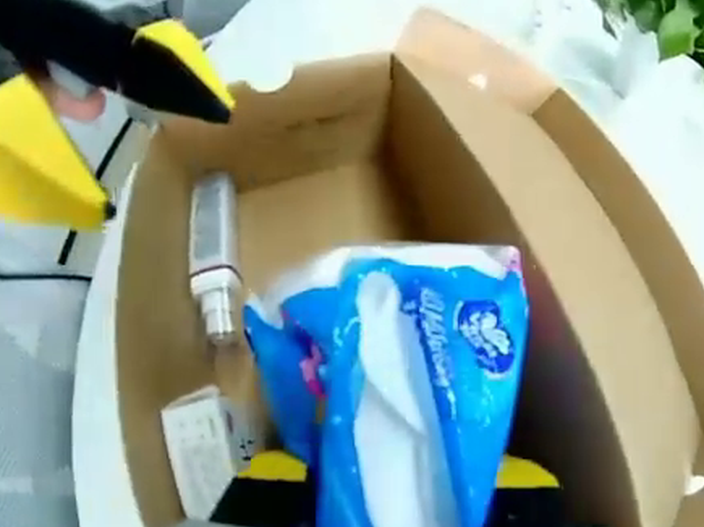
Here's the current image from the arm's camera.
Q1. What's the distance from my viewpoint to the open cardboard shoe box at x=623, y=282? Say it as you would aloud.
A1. six inches

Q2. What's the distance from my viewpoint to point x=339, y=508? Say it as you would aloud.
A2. two inches

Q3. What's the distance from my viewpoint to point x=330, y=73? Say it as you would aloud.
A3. seven inches

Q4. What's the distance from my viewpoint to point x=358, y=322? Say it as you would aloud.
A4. three inches

